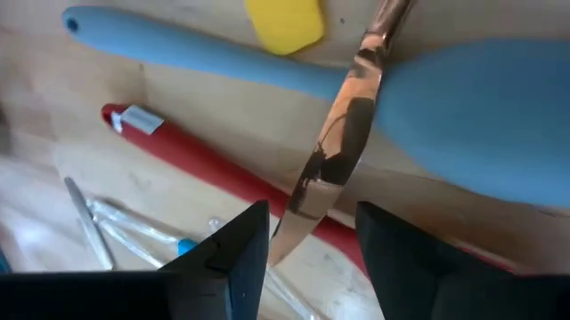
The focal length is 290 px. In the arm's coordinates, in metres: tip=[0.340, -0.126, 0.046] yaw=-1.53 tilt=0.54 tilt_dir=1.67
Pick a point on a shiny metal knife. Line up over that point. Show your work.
Shiny metal knife: pixel (334, 147)
Going straight down, the gripper lands at: (327, 198)
Gap right in the image ≈ 0.001 m
Gap up in the image ≈ 0.023 m
Image right, in the arm's axes = (cos(yaw), sin(yaw)) = (cos(-1.53), sin(-1.53)) = (0.041, -0.999)
Image up, in the arm's axes = (-sin(yaw), cos(yaw)) = (0.999, 0.041)
Move = gap right × image right + gap up × image up = 0.001 × (0.041, -0.999) + 0.023 × (0.999, 0.041) = (0.023, 0.000) m
Goal = tip + move = (0.340, -0.126) + (0.023, 0.000) = (0.363, -0.126) m
Distance to move = √(0.023² + 0.000²) = 0.023 m
Already lined up (within 0.02 m)? 0.023 ≥ 0.02, so no
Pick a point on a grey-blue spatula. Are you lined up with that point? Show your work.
Grey-blue spatula: pixel (268, 66)
Going straight down, the gripper lands at: (327, 198)
Gap right in the image ≈ -0.038 m
Gap up in the image ≈ 0.052 m
Image right, in the arm's axes = (cos(yaw), sin(yaw)) = (cos(-1.53), sin(-1.53)) = (0.041, -0.999)
Image up, in the arm's axes = (-sin(yaw), cos(yaw)) = (0.999, 0.041)
Move = gap right × image right + gap up × image up = -0.038 × (0.041, -0.999) + 0.052 × (0.999, 0.041) = (0.050, 0.040) m
Goal = tip + move = (0.340, -0.126) + (0.050, 0.040) = (0.390, -0.086) m
Distance to move = √(0.050² + 0.040²) = 0.064 m
Lined up (within 0.02 m)? 0.064 ≥ 0.02, so no
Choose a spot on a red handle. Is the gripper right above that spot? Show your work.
Red handle: pixel (206, 164)
Going straight down, the gripper lands at: (327, 198)
Gap right in the image ≈ -0.076 m
Gap up in the image ≈ -0.002 m
Image right, in the arm's axes = (cos(yaw), sin(yaw)) = (cos(-1.53), sin(-1.53)) = (0.041, -0.999)
Image up, in the arm's axes = (-sin(yaw), cos(yaw)) = (0.999, 0.041)
Move = gap right × image right + gap up × image up = -0.076 × (0.041, -0.999) + (-0.002) × (0.999, 0.041) = (-0.005, 0.076) m
Goal = tip + move = (0.340, -0.126) + (-0.005, 0.076) = (0.335, -0.050) m
Distance to move = √((-0.005)² + 0.076²) = 0.076 m
Lined up (within 0.02 m)? 0.076 ≥ 0.02, so no
